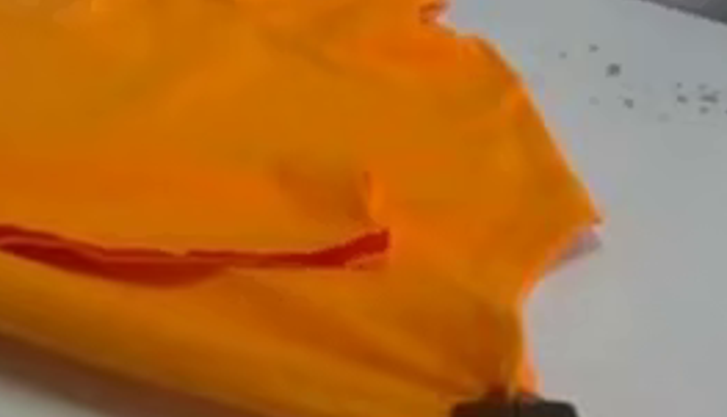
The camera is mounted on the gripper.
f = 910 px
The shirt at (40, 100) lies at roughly 361 millimetres from the camera.
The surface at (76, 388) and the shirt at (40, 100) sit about 153 millimetres from each other.
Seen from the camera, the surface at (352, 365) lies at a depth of 265 millimetres.
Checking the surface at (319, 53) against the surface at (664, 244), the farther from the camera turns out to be the surface at (319, 53).
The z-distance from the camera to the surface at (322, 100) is 392 millimetres.
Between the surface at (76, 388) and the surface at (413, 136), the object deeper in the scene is the surface at (413, 136).
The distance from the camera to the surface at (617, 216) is 364 millimetres.
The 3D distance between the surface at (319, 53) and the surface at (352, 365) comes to 203 millimetres.
